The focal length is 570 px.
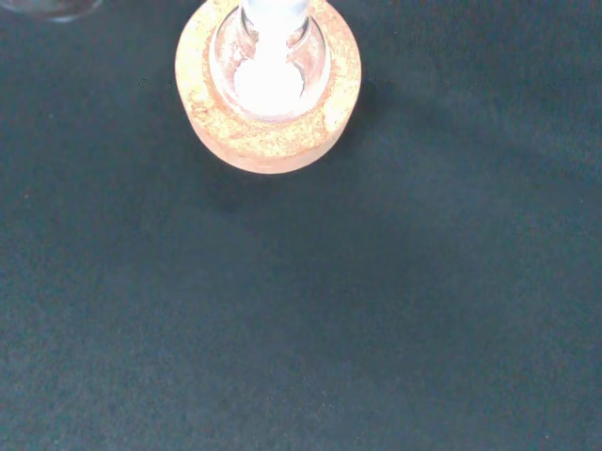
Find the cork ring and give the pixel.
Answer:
[268,141]

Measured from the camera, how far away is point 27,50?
265 millimetres

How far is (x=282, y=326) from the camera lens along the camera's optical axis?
0.259 meters

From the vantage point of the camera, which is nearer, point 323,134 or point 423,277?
point 323,134

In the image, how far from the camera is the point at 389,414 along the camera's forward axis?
257 mm

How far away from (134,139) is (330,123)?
0.091m

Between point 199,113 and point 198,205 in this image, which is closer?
point 199,113

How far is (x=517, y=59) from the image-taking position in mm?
288

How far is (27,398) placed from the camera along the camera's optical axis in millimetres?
244

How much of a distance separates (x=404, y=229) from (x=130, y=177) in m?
0.129

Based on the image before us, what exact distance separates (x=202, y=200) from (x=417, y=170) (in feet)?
0.336

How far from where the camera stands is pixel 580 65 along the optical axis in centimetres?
29.1

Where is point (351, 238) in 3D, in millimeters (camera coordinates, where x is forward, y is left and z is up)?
(267, -22, -6)

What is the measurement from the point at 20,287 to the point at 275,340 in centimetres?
11.2

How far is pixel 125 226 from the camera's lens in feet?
0.847

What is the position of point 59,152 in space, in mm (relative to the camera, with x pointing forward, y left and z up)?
(260, 109, 33)

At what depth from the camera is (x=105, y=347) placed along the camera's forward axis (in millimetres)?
250
